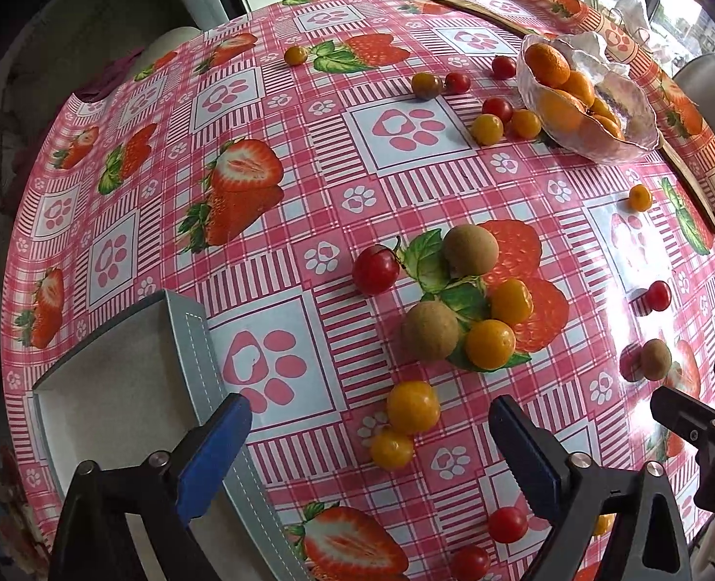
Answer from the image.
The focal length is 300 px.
Straight-line distance, point [210, 400] to the tray at [123, 367]: 0.096 m.
The range from the camera to the tray at [123, 367] is 0.155 m.
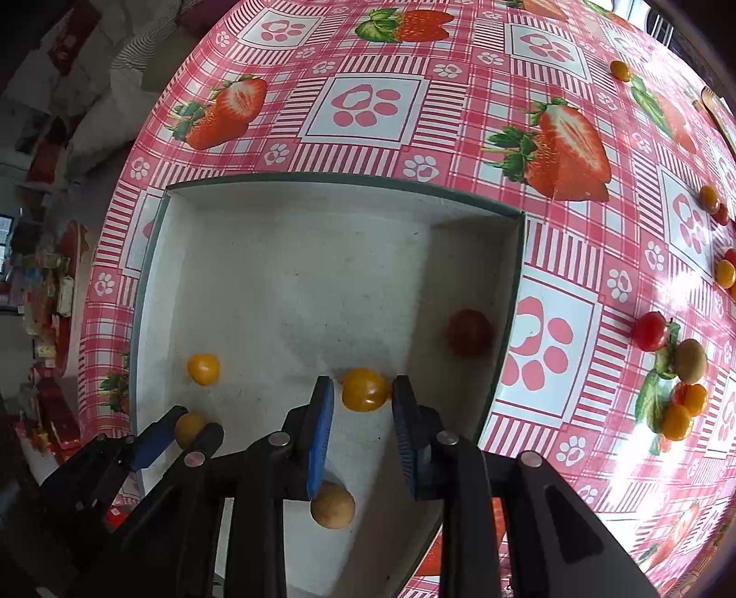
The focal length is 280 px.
Straight-line distance, the yellow tomato at [365, 389] to the desk at [368, 106]: 0.170 m.
The range from the camera to the yellow tomato at [365, 389] is 0.116 m.
